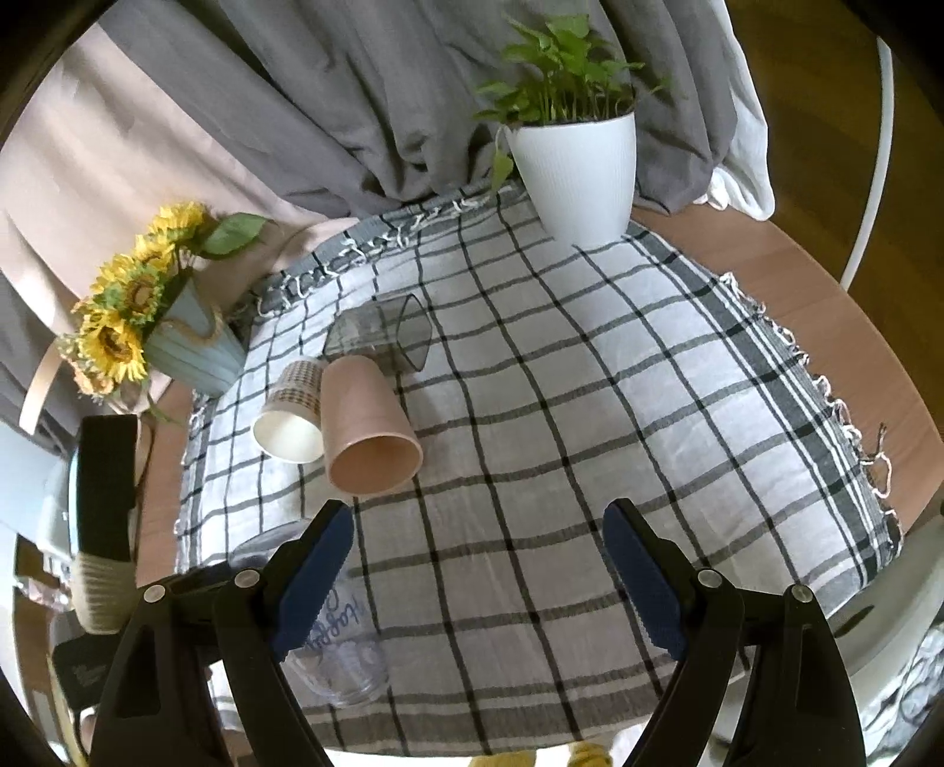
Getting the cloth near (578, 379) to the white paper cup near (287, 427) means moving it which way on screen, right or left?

Left

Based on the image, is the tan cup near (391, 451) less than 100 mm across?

Yes

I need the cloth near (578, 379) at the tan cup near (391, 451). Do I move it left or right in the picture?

Left

